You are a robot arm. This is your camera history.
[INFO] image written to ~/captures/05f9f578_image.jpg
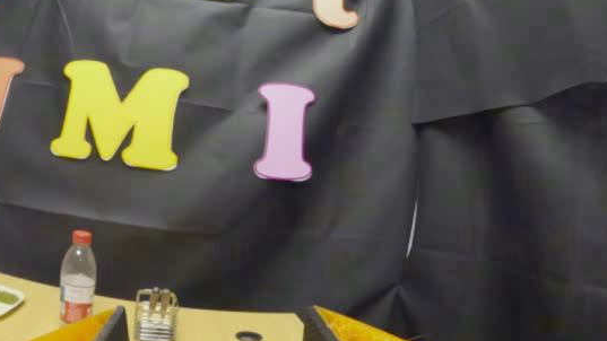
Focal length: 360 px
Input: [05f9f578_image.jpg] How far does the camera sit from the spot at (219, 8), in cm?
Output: The spot at (219, 8) lies at roughly 98.1 cm from the camera.
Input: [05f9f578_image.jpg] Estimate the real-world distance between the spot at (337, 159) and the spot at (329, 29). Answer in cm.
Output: The spot at (337, 159) and the spot at (329, 29) sit about 47.2 cm from each other.
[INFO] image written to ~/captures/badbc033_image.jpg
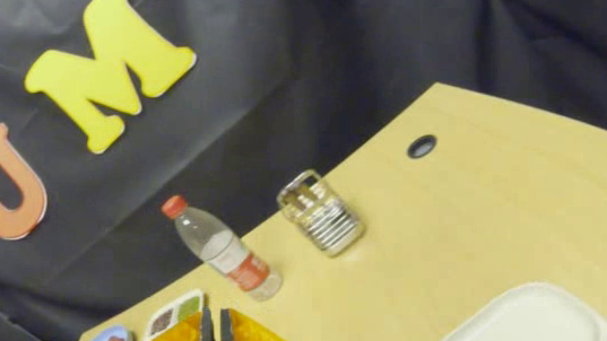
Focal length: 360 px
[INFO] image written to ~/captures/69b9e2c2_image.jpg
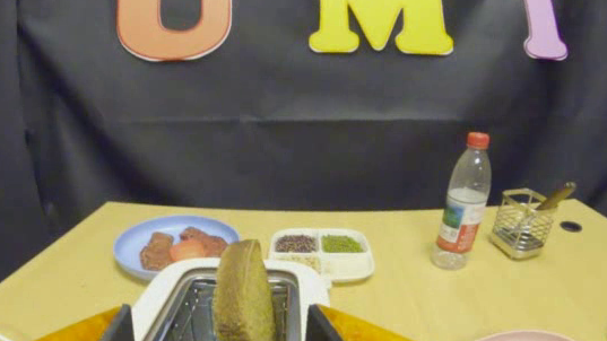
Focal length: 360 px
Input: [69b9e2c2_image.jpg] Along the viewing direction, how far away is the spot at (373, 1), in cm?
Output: The spot at (373, 1) appears at a camera distance of 76.0 cm.
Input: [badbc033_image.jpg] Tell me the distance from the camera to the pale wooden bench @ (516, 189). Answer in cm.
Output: The z-distance from the camera to the pale wooden bench @ (516, 189) is 39.3 cm.
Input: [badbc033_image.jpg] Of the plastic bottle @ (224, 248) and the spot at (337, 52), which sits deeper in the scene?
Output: Comparing how far the plastic bottle @ (224, 248) and the spot at (337, 52) are from the camera, the farther is the spot at (337, 52).
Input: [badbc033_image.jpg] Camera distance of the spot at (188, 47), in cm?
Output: The camera is separated from the spot at (188, 47) by 74.1 cm.
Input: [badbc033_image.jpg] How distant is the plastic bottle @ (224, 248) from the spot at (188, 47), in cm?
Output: A string stretched from the spot at (188, 47) to the plastic bottle @ (224, 248) would measure 52.8 cm.
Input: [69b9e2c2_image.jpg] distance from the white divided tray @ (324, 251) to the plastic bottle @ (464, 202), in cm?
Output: Between the white divided tray @ (324, 251) and the plastic bottle @ (464, 202), the distance is 23.0 cm.
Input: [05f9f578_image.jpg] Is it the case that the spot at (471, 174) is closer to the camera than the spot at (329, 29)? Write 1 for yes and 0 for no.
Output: 1
